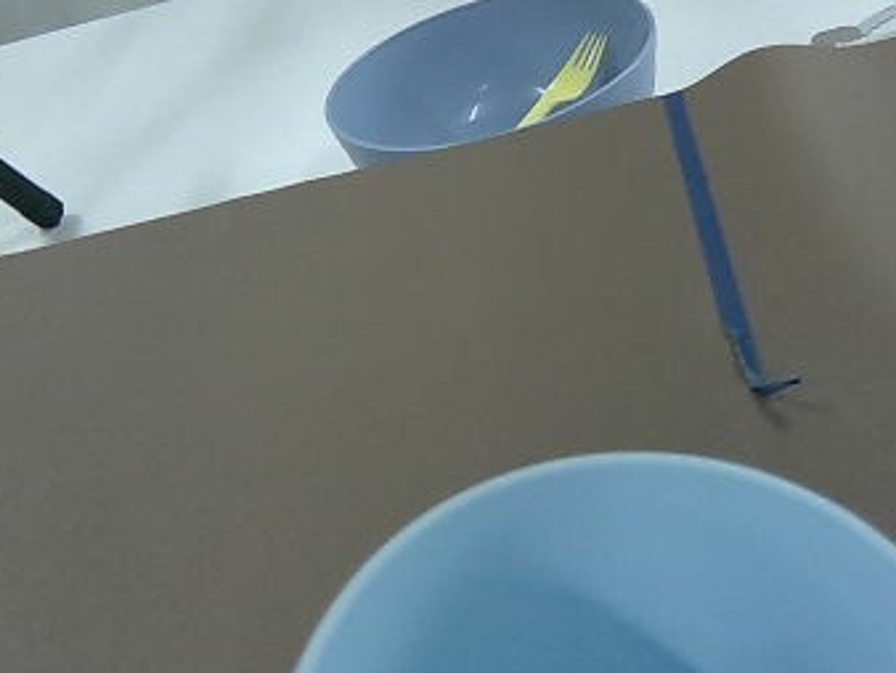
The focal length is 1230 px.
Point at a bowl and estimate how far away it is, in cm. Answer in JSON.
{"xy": [451, 80], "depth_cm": 77.4}
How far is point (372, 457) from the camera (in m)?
0.440
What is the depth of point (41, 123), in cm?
106.7
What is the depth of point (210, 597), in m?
0.402
